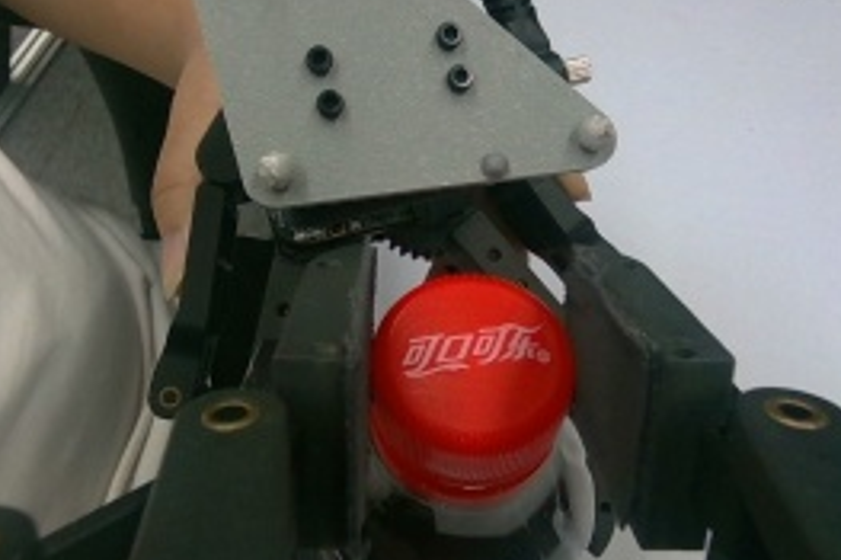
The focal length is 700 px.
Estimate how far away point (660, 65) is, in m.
0.42
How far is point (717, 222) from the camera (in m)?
0.36
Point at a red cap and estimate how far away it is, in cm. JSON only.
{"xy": [471, 382], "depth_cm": 9.4}
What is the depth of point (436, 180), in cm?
13.6
